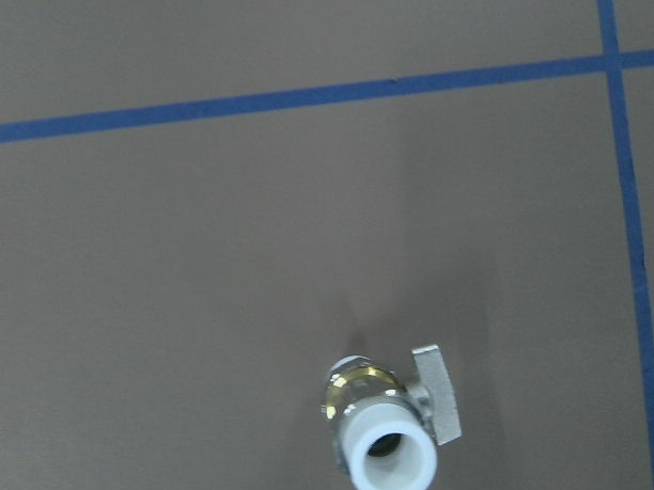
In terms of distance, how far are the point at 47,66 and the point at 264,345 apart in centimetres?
18.7

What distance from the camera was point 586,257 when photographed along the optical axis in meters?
0.293

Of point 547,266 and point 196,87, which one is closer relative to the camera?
point 196,87

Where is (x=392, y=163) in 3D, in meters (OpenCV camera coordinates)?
(0.037, -0.046, 0.279)

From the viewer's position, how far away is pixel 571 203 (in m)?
0.291

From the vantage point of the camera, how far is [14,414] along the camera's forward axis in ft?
0.861

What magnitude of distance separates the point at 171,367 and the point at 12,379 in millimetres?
83

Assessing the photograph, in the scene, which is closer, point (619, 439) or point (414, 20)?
point (414, 20)

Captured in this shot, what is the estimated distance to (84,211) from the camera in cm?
26.3

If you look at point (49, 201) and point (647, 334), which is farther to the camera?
point (647, 334)

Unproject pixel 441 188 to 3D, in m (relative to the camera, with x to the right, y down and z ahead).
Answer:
(0.065, -0.032, 0.282)

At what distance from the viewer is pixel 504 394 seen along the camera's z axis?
0.953 ft

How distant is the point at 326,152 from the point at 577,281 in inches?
6.53

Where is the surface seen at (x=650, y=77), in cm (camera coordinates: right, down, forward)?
(19.2, -10.0, 29.3)

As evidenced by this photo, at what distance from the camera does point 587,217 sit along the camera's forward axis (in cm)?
29.2

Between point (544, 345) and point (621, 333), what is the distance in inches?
1.92

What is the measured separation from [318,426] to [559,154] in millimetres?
209

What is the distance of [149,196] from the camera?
26.6cm

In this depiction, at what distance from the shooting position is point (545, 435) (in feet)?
0.964

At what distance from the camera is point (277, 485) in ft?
0.912

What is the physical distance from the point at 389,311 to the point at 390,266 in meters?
0.026
